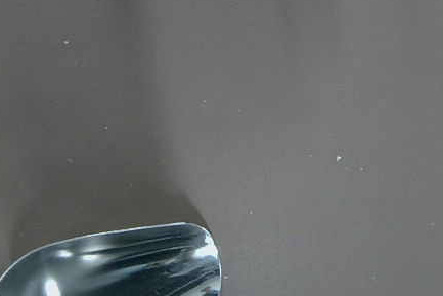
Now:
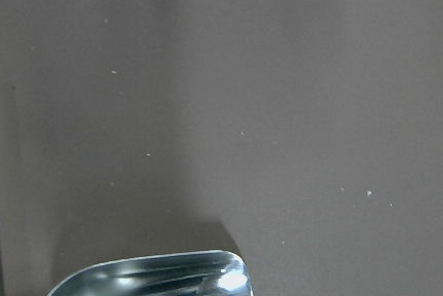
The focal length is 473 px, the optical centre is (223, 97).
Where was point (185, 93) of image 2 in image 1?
[143, 61]
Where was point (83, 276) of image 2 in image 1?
[40, 255]
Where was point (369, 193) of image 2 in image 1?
[339, 157]
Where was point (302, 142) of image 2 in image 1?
[267, 108]
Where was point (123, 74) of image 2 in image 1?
[76, 43]
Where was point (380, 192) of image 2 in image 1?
[349, 156]
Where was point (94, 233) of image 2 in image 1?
[54, 211]
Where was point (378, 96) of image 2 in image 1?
[343, 57]
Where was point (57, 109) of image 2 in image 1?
[8, 82]
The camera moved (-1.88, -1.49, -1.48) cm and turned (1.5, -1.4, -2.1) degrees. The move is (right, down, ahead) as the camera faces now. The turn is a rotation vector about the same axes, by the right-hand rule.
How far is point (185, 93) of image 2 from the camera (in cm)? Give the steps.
Same point in image 1: (143, 61)
Lens distortion: small
With the camera's turn undone = (143, 61) rotated by (-1.5, 1.4, 2.1) degrees = (156, 71)
Parallax in x = 156 - 185 = -29 px
Pixels from centre = 156 - 223 = -67 px
Depth = (focal length * move right - pixels from centre * move ahead) / parallax = (473 * (-1.88) - (-67) * (-1.48)) / (-29) = (-889.24 - 99.16) / (-29) = -988.4 / (-29) = 34.1 cm
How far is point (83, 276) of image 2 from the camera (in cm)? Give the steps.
Same point in image 1: (40, 255)
Lens distortion: small
With the camera's turn undone = (40, 255) rotated by (-1.5, 1.4, 2.1) degrees = (46, 261)
Parallax in x = 46 - 83 = -37 px
Pixels from centre = 46 - 223 = -177 px
Depth = (focal length * move right - pixels from centre * move ahead) / parallax = (473 * (-1.88) - (-177) * (-1.48)) / (-37) = (-889.24 - 261.96) / (-37) = -1151.2 / (-37) = 31.1 cm
